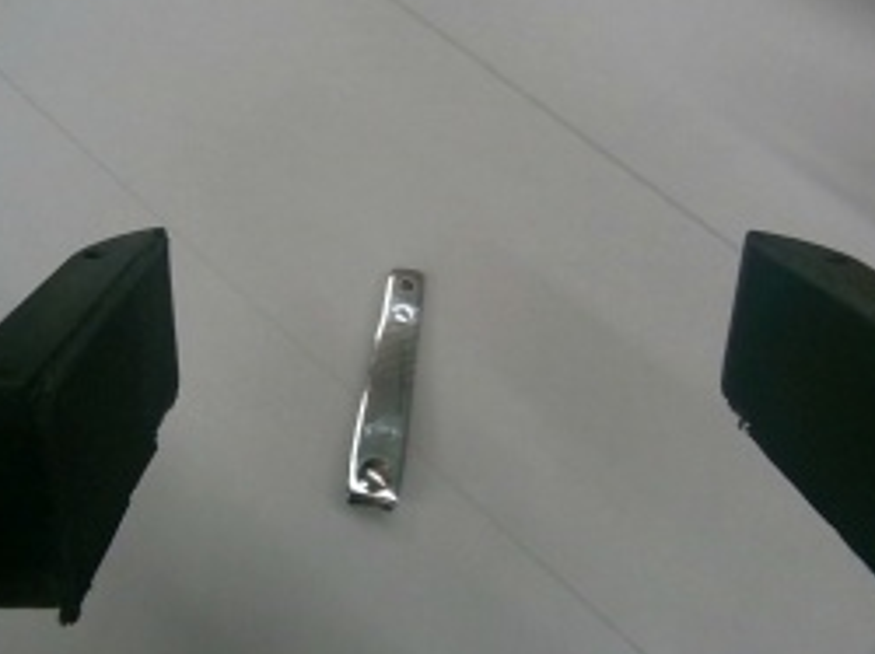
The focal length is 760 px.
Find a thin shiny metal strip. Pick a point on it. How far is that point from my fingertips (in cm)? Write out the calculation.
Where the fingertips would meet: at (440, 281), depth: about 11.2 cm
Thin shiny metal strip: at (379, 445), depth: about 17.7 cm
Forward = object depth - fingertip depth = 17.7 - 11.2 = 6.5 cm
Right of the fingertips: about -0.9 cm
Down from the fingertips: about 4.2 cm
Distance = sqrt(forward^2 + right^2 + down^2) = sqrt(6.5^2 + (-0.9)^2 + 4.2^2) = 7.8 cm
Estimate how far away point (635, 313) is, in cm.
19.1
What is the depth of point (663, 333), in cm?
18.9
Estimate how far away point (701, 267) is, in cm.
19.4
